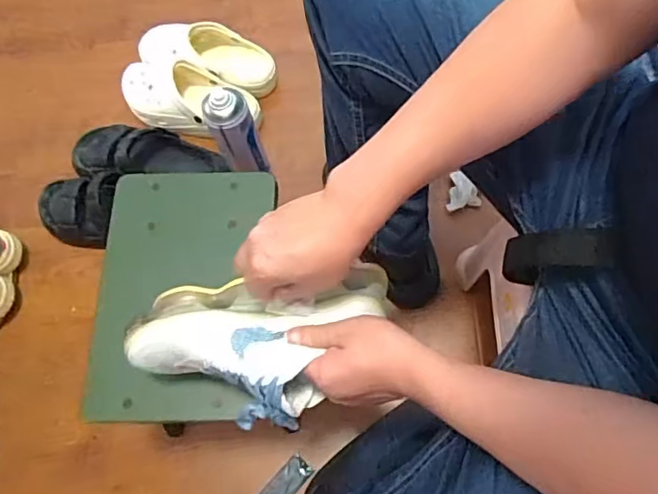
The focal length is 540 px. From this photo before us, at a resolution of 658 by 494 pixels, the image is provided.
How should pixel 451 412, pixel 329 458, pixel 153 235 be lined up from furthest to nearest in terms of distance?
pixel 329 458, pixel 153 235, pixel 451 412

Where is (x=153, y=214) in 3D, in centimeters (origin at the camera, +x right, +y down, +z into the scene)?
(-21.7, -4.0, 68.0)

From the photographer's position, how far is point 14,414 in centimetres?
84.1

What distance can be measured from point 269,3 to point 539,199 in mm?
837

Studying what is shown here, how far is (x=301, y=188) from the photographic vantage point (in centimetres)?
97.3

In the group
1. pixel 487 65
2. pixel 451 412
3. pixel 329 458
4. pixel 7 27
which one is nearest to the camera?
pixel 487 65

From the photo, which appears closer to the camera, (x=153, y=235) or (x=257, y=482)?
(x=153, y=235)

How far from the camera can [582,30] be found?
33.8 centimetres

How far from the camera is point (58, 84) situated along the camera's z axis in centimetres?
111.2

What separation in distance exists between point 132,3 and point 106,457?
2.875ft

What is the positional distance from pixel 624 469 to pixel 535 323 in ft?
0.551

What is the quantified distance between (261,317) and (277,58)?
2.245 feet

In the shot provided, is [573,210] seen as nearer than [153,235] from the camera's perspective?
Yes

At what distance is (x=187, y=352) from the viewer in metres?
0.520

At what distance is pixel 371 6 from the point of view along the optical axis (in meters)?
0.521

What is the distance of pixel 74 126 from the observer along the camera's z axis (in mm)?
1080

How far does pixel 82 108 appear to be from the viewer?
109.1cm

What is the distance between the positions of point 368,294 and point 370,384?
0.109 meters

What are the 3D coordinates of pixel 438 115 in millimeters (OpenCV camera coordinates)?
(79, -94, 381)

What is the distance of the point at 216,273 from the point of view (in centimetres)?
65.6

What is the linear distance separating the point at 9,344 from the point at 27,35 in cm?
65.5

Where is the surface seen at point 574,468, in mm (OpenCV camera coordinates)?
(161, 145, 341)

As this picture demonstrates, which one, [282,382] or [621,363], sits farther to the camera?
[282,382]
